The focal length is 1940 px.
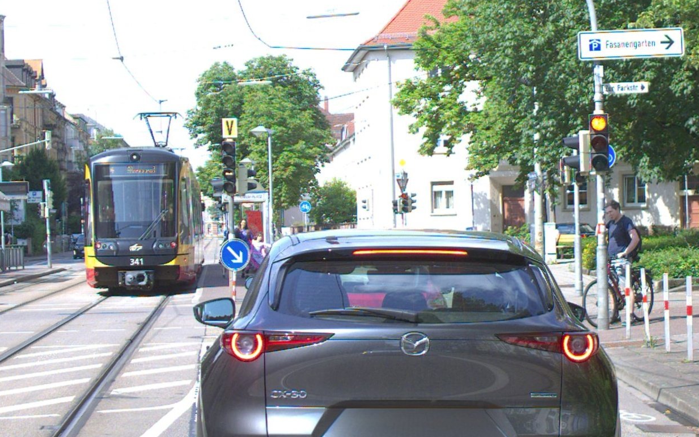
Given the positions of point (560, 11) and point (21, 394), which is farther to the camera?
point (560, 11)

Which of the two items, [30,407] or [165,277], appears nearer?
[30,407]

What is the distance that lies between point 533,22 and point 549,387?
39.8 meters

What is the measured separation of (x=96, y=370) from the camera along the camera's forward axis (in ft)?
69.0

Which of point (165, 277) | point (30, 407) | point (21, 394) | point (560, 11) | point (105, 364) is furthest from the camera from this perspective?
point (560, 11)

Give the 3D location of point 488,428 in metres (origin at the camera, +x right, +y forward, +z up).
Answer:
(0.56, 7.74, -0.83)

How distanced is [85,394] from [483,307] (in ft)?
33.4

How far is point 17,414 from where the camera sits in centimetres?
1615

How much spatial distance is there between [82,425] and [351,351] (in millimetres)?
8017

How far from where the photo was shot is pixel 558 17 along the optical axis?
49.1 m

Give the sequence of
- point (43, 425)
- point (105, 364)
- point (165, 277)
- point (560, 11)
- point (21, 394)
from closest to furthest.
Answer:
point (43, 425) < point (21, 394) < point (105, 364) < point (165, 277) < point (560, 11)

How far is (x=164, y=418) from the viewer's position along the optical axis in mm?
15656

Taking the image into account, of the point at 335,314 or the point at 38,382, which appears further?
the point at 38,382

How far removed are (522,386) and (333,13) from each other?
180 feet

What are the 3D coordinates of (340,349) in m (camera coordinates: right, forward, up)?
(-0.03, 7.54, -0.51)

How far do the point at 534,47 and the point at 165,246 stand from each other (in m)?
11.4

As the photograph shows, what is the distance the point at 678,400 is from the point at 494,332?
10310 millimetres

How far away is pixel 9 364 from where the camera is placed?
22464mm

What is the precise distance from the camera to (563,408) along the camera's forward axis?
7736 millimetres

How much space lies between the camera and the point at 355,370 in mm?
7667

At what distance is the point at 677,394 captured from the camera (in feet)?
58.2

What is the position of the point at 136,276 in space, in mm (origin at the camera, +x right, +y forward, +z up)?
(-4996, 45588, -1335)

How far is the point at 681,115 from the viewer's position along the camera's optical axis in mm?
48914
